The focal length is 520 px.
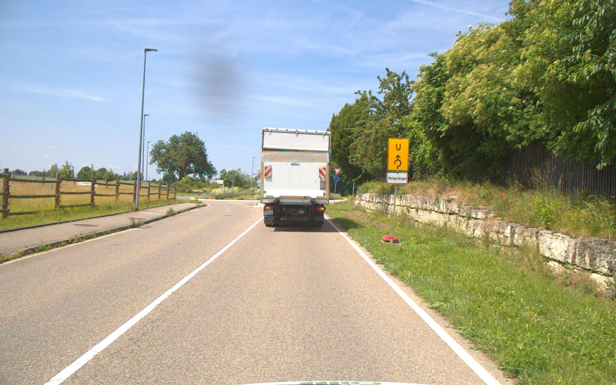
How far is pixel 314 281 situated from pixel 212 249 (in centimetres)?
532

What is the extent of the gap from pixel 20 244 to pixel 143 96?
1636cm

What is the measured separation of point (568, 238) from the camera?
9.75 m

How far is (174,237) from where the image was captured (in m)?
16.0

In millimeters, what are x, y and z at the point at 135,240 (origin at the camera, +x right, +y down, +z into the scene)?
(-5116, 1403, 14912)

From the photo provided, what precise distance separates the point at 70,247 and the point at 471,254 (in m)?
9.82

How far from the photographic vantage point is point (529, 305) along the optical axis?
24.4 ft

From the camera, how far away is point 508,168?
18071mm

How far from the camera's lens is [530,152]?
16607 mm

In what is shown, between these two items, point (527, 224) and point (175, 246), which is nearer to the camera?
point (527, 224)

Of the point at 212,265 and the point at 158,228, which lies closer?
the point at 212,265

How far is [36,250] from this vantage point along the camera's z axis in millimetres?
11443

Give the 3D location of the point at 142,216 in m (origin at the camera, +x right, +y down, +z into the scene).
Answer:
(-7.77, 1.19, 23.63)

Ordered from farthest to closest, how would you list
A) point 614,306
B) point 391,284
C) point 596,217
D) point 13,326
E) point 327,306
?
point 596,217
point 391,284
point 614,306
point 327,306
point 13,326

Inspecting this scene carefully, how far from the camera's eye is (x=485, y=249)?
1266 cm

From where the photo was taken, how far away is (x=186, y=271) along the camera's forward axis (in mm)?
9647

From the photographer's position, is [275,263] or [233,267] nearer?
[233,267]

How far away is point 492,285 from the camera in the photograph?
8693 millimetres

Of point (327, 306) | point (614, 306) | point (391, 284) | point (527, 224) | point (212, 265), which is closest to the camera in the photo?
point (327, 306)

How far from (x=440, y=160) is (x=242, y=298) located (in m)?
17.2

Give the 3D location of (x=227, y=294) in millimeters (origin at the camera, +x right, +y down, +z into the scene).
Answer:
(-1291, 1508, 7824)

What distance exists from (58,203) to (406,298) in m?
16.1

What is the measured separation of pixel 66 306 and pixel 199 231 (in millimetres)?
11735
